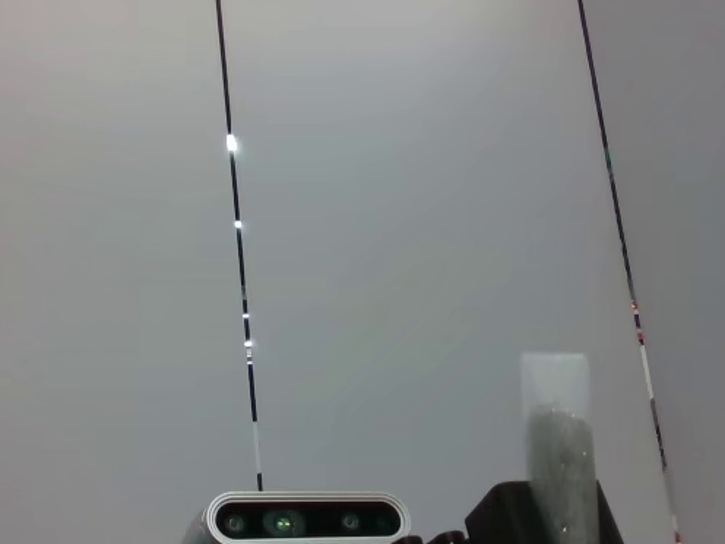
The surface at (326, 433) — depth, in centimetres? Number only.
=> 85.3
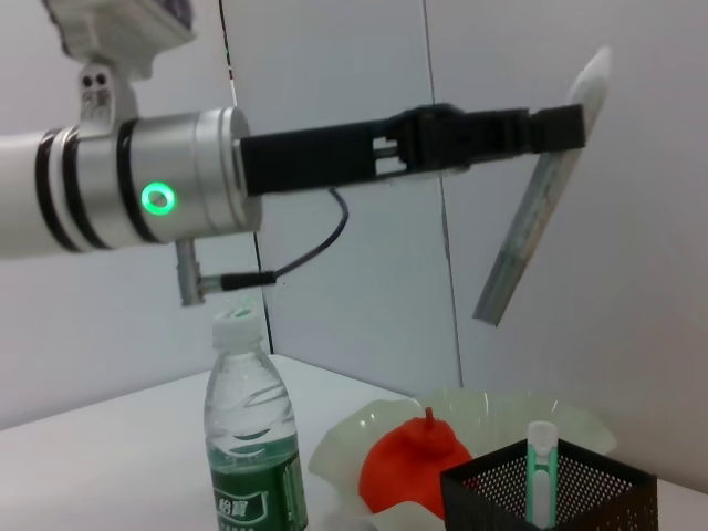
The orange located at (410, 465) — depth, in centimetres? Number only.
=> 47.8
